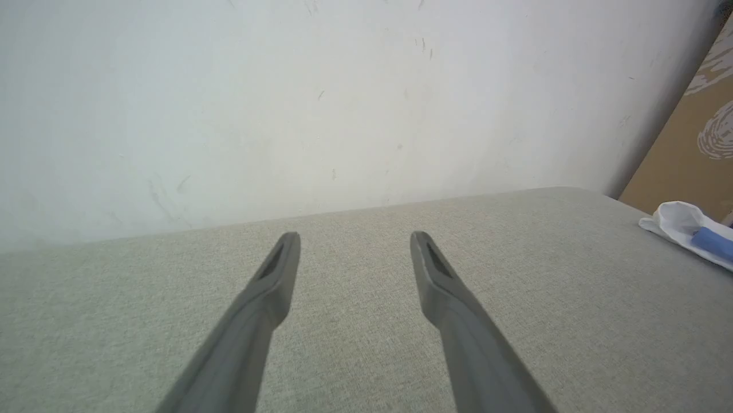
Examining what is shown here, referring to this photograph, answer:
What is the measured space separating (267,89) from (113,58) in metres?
0.190

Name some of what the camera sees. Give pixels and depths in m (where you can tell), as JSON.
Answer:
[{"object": "garment", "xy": [682, 227]}, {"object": "white wall", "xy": [343, 103], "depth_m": 0.468}]

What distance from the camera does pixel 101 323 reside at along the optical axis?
182 millimetres

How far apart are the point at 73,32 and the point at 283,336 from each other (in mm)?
440

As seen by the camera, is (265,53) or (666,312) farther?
(265,53)

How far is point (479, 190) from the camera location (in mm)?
689

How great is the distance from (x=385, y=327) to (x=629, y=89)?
3.072 ft

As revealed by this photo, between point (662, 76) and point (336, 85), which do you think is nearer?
point (336, 85)

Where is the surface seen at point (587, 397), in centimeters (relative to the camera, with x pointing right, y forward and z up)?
(14.2, 17.0, -11.4)

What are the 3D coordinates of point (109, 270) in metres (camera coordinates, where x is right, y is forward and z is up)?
(-0.215, 0.228, -0.044)

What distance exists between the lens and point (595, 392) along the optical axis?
0.568 feet

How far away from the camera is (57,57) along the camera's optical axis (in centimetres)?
31.6

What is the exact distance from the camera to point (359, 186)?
0.561 metres

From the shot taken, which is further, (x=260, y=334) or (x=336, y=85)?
(x=336, y=85)

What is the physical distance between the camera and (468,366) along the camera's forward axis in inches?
2.47

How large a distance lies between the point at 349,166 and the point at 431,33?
0.262m

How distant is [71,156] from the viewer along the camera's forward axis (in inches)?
14.66

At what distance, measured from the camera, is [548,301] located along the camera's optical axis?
24.1cm
